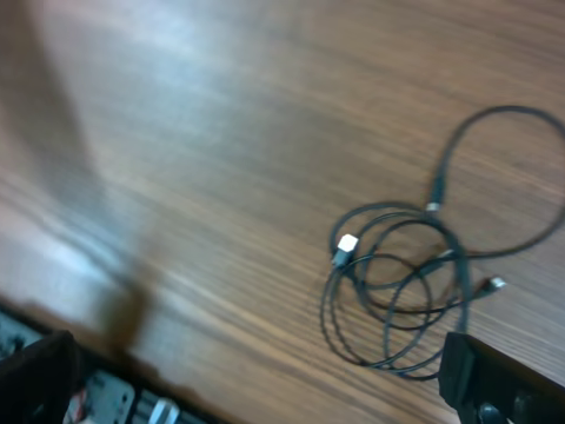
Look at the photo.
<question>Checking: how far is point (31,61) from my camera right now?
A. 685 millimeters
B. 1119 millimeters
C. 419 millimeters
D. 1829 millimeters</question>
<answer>C</answer>
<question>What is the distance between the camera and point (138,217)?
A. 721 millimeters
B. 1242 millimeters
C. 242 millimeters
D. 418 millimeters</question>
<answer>D</answer>
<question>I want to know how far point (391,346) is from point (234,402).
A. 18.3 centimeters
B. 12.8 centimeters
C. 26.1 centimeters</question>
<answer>A</answer>
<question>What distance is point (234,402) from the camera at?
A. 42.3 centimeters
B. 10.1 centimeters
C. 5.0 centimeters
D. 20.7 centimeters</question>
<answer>A</answer>
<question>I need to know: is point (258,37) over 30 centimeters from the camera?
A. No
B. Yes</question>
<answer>B</answer>
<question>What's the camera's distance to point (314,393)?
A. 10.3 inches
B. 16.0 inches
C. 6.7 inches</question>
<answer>B</answer>
